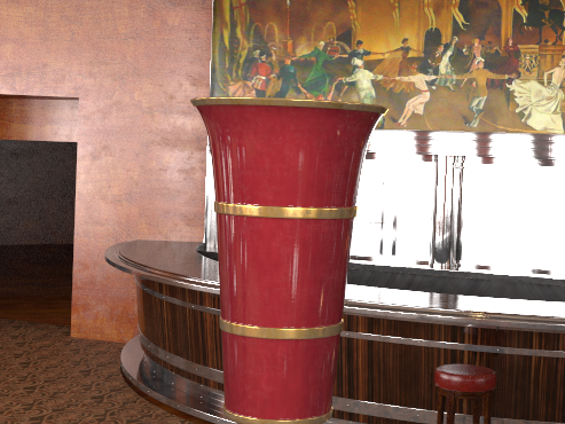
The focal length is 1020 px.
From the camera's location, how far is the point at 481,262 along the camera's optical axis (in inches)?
367

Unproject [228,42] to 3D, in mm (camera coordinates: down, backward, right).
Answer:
(-1682, -10113, -532)

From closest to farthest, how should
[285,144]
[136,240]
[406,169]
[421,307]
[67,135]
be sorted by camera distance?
[285,144] → [421,307] → [406,169] → [136,240] → [67,135]

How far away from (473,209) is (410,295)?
113 inches

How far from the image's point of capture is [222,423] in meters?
7.12

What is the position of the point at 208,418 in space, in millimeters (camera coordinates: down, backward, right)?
(1450, -7240, -518)

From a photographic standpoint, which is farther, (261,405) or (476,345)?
(476,345)

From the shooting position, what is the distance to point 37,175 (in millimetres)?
21186

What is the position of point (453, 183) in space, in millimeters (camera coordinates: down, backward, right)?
(-258, -9247, 1568)

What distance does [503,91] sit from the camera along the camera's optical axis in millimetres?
8978

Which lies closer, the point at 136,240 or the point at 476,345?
the point at 476,345

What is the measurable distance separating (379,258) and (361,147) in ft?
25.7

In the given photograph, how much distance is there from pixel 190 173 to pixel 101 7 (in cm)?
193

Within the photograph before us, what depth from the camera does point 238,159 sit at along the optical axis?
6.21 ft

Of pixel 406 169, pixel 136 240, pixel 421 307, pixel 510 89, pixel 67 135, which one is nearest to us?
pixel 421 307

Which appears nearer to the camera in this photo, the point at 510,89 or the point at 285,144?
the point at 285,144

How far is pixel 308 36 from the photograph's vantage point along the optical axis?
9748 millimetres

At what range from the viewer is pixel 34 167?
69.4 ft

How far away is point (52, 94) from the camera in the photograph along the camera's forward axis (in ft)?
34.4

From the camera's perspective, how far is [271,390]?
6.32 ft

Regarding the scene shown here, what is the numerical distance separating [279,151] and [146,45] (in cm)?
857

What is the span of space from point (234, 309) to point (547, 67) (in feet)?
24.4

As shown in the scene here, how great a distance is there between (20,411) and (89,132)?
3.67 meters
